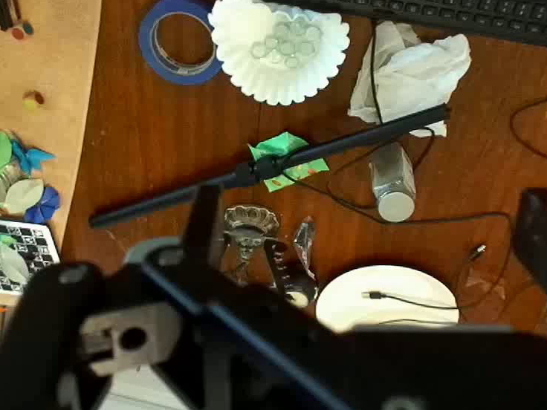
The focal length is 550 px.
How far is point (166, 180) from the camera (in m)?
0.791
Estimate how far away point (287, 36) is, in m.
0.625
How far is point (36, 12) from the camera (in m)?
0.662
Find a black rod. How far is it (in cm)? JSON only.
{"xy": [342, 142], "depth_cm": 67.9}
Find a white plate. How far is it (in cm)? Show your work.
Position in the image: (386, 286)
Edge pixels: (316, 300), (452, 293)
Size in pixels = √((452 − 316)² + (300 − 293)²) = 136 px
Actual size ≈ 20.6 cm
Depth = focal length × actual size / size in pixels = 550 × 20.6 / 136 = 83.3 cm
